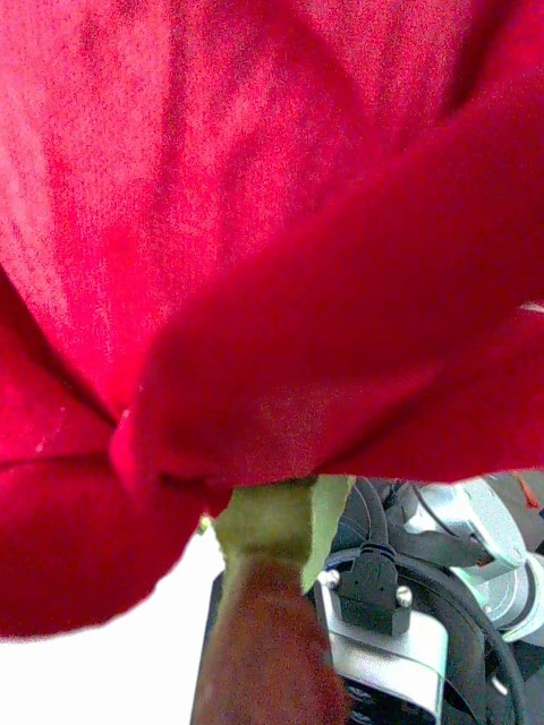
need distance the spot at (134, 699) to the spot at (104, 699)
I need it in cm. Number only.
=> 3.3
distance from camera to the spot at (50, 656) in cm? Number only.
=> 48.4
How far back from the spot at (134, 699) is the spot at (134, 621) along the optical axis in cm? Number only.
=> 7.9
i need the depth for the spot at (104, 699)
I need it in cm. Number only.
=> 47.3
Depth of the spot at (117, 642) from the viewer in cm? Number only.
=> 53.2
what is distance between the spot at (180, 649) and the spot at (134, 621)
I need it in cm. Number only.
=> 7.0
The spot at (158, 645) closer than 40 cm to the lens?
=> No
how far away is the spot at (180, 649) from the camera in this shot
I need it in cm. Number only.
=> 56.3
